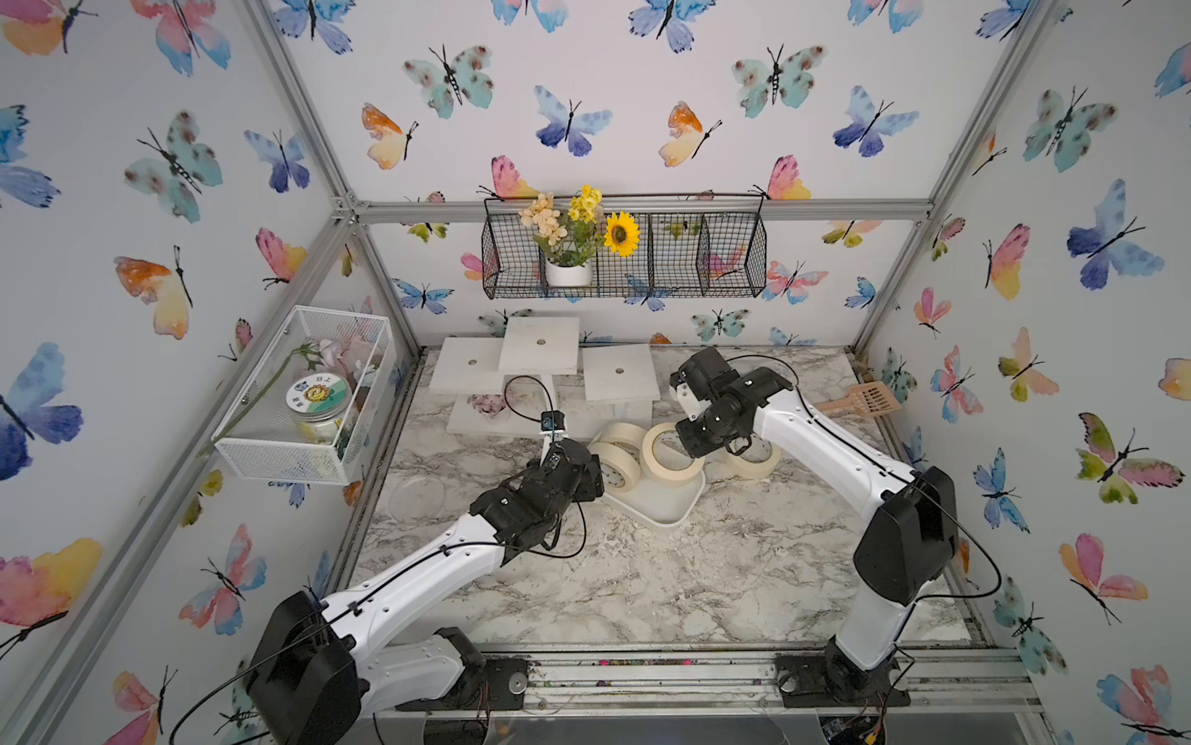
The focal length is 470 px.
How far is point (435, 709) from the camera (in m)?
0.73
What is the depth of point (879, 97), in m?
0.82
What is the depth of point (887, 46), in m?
0.75
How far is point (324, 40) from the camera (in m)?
0.75
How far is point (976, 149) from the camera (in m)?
0.84
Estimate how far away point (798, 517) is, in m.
0.94
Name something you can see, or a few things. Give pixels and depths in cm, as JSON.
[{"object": "artificial flower pot", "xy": [569, 251], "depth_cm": 94.4}, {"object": "aluminium front rail", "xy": [973, 681], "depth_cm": 76.6}, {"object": "pink artificial flower", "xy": [489, 403], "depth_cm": 98.8}, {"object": "green lid jar", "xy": [317, 402], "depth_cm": 65.6}]
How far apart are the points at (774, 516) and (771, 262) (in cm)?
57.0
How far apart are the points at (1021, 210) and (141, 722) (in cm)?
161.4
